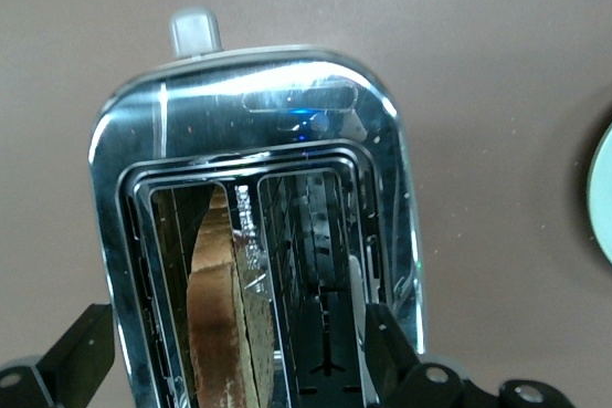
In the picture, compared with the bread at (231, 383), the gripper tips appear higher.
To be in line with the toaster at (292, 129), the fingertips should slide 21mm to the right.
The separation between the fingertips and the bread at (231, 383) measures 27mm.
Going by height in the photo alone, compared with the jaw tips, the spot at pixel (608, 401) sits lower.
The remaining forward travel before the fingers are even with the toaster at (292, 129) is 28mm.
